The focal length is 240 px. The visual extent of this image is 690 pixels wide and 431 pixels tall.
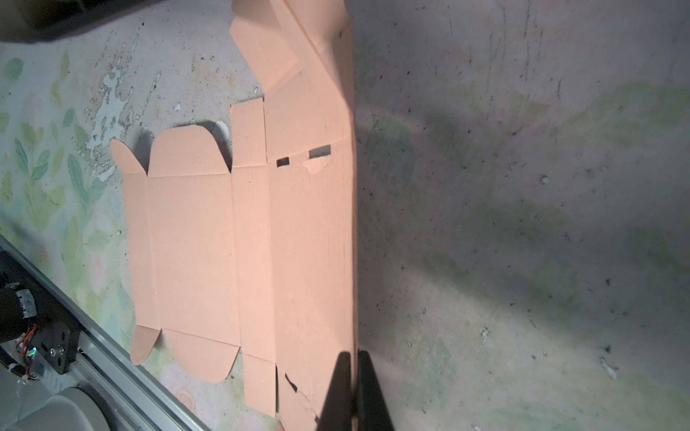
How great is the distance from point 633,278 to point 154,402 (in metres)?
0.41

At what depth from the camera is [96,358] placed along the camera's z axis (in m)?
0.29

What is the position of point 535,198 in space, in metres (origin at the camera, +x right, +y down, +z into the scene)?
(0.103, -0.015, 0.136)

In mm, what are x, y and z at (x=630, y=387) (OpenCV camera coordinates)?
(147, 79, 127)

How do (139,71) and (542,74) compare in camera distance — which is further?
(139,71)

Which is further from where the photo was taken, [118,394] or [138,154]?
[118,394]

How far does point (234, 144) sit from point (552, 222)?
0.22 meters

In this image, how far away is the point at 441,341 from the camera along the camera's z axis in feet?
0.52

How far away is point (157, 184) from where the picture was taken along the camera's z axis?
0.23m

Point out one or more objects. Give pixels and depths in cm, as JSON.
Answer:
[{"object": "paper box", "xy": [201, 243], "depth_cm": 21.4}]

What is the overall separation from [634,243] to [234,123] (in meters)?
0.26

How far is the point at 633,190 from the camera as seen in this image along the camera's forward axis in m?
0.12

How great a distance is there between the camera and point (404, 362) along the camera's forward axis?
0.17 meters

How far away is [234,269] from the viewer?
20.2cm

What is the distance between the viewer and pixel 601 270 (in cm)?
12.8

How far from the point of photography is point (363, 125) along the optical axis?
165mm

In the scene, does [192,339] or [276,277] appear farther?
[192,339]

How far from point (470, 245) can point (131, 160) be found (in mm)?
310
